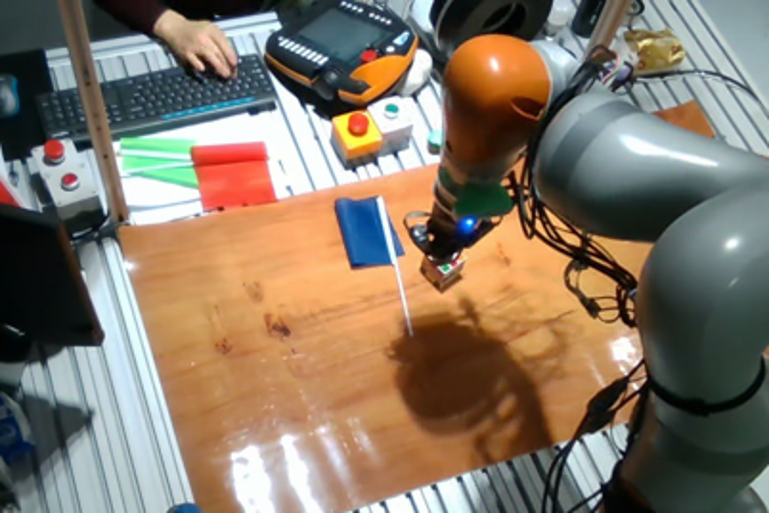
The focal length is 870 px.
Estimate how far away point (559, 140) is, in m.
0.894
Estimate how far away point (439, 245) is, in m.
1.332
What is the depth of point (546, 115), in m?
1.025
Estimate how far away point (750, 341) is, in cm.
74.6
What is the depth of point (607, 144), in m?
0.858
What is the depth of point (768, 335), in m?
0.750
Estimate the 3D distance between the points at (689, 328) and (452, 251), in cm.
63.6
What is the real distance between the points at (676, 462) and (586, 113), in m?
0.368
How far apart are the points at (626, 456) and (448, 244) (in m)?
0.467
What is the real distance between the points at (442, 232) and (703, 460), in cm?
54.6
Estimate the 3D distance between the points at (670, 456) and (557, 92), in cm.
44.2
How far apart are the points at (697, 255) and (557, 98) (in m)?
0.372
